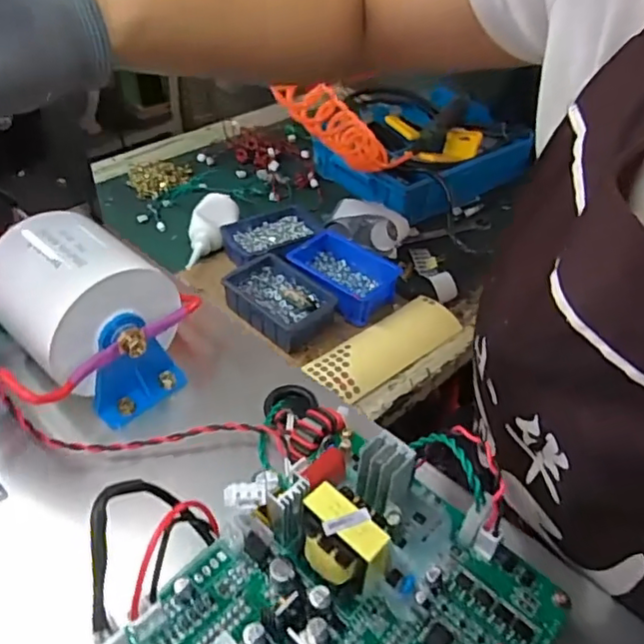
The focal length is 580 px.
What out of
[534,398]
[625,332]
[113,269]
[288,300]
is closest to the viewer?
[625,332]

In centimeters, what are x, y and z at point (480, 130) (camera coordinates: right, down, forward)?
(30.6, -37.0, 111.6)

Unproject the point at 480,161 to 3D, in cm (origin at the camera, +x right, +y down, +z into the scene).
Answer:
(29.1, -29.6, 106.5)

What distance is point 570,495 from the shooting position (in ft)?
0.807

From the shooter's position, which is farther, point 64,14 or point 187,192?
point 187,192

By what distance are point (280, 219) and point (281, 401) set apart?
2.133 feet

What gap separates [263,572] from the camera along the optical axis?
0.232 metres

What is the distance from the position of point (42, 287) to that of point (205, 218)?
643 mm

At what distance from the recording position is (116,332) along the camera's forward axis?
0.289 m

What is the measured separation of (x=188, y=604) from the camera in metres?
0.222

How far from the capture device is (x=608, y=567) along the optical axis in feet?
0.812

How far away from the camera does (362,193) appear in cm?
103.6

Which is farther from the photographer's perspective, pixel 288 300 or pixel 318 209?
pixel 318 209

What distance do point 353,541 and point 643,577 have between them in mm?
122

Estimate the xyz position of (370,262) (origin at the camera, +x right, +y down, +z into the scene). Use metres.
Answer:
(0.073, -0.090, 0.867)

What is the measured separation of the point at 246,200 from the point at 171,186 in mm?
153

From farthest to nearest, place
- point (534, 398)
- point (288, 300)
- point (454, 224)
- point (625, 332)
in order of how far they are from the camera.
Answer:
1. point (454, 224)
2. point (288, 300)
3. point (534, 398)
4. point (625, 332)

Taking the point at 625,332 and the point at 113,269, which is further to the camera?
the point at 113,269

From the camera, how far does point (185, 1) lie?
1.004 ft

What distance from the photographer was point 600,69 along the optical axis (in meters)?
0.253

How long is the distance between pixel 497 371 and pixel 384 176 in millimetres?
767

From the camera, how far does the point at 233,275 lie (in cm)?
81.3

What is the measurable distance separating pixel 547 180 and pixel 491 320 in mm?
73
